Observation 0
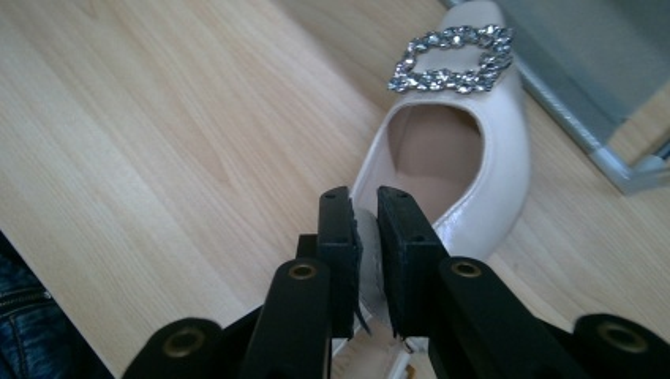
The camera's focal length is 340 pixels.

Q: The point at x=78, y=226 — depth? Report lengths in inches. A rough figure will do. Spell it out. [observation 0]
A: Eight inches.
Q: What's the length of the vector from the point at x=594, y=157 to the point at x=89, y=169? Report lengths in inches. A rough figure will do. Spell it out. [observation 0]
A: Twelve inches.
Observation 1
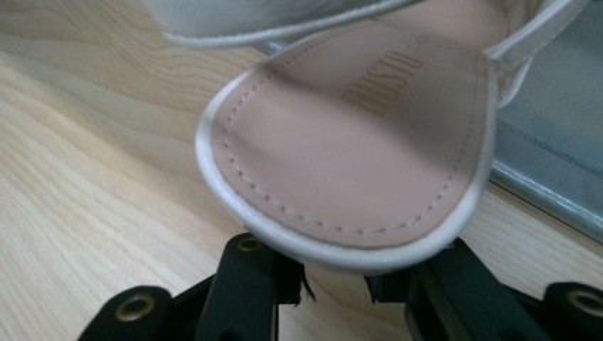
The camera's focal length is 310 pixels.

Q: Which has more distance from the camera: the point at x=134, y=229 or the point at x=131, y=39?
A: The point at x=131, y=39.
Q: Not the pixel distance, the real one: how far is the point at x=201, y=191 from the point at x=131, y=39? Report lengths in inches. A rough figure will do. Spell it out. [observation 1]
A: Four inches.
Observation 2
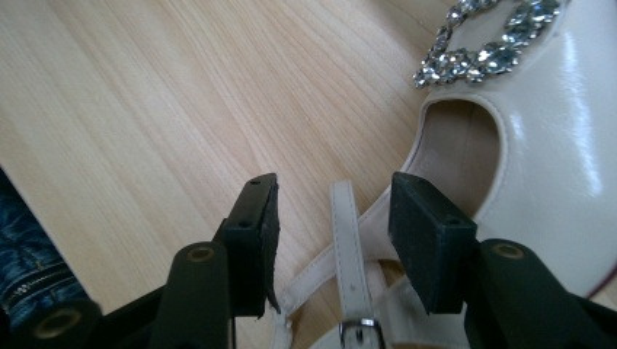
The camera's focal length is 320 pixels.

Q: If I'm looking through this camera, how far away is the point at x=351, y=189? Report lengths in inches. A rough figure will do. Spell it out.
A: Six inches.
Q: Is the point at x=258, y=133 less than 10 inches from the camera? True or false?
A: True.
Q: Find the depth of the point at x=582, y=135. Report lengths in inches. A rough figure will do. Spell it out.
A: Three inches.
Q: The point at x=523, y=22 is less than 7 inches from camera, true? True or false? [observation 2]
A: True.
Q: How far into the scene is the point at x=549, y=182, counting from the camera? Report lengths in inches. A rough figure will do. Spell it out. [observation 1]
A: Five inches.
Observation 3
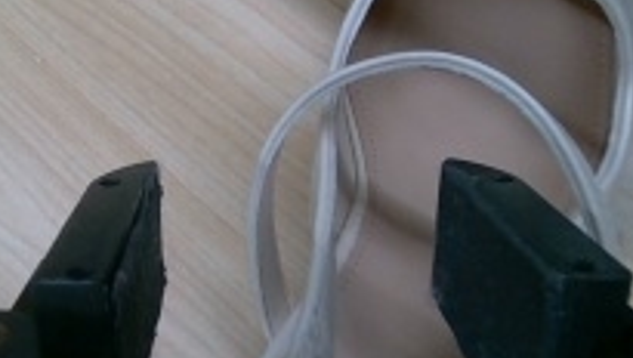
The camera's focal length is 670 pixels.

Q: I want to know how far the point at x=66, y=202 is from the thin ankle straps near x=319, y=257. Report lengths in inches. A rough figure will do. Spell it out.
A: Three inches.
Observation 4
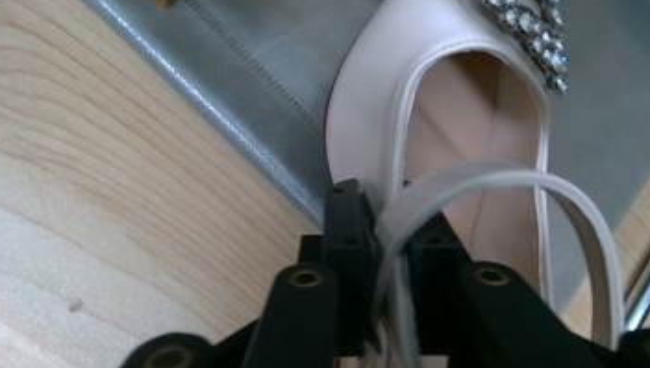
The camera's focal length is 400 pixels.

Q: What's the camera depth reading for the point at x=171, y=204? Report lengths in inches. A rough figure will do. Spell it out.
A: Six inches.
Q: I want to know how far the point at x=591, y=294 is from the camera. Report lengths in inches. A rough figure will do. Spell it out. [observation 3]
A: Three inches.
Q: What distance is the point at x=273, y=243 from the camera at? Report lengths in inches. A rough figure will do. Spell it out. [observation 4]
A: Six inches.
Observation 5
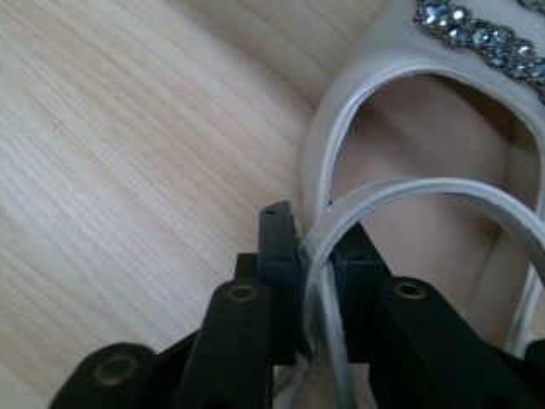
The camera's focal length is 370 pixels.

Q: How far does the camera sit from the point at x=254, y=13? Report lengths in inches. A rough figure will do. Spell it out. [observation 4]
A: Six inches.
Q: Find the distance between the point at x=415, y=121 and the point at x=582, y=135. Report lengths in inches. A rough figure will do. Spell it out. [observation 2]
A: Three inches.
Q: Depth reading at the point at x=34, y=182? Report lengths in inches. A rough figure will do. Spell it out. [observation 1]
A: Six inches.
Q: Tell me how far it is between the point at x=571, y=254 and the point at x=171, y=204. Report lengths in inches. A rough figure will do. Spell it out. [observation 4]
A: Seven inches.
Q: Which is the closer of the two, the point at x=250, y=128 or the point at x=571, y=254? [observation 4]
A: The point at x=250, y=128.
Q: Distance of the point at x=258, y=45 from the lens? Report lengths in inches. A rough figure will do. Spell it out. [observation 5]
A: Five inches.
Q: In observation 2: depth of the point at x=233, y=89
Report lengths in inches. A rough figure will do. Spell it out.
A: Seven inches.
